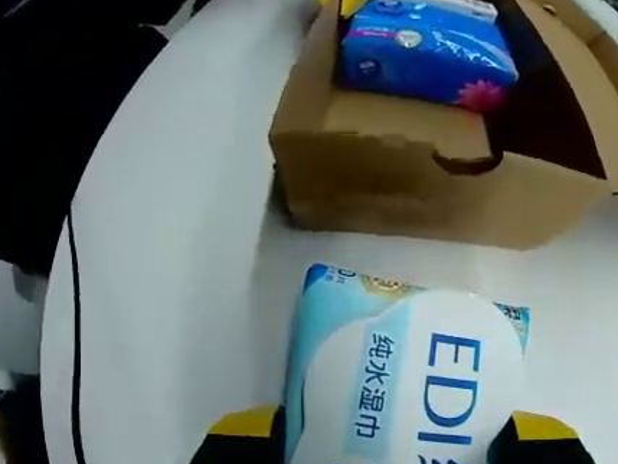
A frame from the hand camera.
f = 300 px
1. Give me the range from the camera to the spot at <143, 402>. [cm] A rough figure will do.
around 25 centimeters
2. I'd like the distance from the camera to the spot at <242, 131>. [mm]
around 332 millimeters
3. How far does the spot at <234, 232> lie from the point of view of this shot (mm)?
around 294 millimeters
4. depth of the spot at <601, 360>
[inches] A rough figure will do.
around 8 inches
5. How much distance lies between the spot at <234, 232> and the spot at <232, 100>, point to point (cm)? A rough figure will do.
around 18 centimeters
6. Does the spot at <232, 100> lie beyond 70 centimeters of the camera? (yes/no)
no
